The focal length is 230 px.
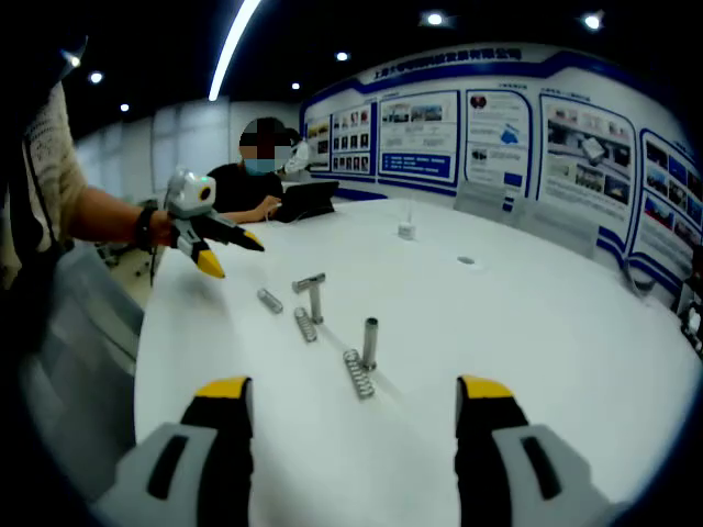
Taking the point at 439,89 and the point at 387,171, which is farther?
the point at 387,171

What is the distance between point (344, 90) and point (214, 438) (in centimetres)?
401.9

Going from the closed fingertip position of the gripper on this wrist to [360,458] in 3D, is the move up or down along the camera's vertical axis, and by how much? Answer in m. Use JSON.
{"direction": "down", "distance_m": 0.073}

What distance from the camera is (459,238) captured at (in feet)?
1.96

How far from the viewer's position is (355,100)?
271.2 cm

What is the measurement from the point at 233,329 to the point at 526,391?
338mm

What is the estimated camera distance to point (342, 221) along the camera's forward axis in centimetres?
71.7

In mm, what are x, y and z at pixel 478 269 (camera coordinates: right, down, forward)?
(249, -4, 422)

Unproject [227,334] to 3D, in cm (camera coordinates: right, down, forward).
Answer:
(-15.3, 7.6, 24.1)

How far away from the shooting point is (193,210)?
0.29 metres

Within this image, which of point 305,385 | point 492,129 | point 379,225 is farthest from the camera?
point 492,129

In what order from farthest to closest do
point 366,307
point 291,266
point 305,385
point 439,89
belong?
point 439,89, point 291,266, point 366,307, point 305,385

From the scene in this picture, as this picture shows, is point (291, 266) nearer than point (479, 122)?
Yes

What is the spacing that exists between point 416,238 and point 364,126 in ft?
9.51

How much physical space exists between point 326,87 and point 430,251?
4.20 m

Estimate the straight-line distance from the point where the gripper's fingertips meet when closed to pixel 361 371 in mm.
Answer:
80

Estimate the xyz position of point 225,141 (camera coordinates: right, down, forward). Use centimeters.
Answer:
(-234.0, -235.5, 320.8)

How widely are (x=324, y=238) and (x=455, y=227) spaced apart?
0.44 m

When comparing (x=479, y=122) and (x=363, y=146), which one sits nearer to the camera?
(x=479, y=122)

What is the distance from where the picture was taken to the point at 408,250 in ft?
1.63

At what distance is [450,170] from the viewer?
2.02 m

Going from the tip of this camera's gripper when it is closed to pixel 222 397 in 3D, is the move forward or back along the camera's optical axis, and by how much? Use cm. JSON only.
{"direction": "back", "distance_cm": 4.2}

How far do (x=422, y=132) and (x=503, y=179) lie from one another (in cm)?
103.4

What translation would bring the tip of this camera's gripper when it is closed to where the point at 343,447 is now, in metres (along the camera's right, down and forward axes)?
(-0.013, 0.069, 0.010)

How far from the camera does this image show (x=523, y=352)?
0.693 ft

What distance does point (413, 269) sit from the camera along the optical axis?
41.1 centimetres

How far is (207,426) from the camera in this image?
62 mm
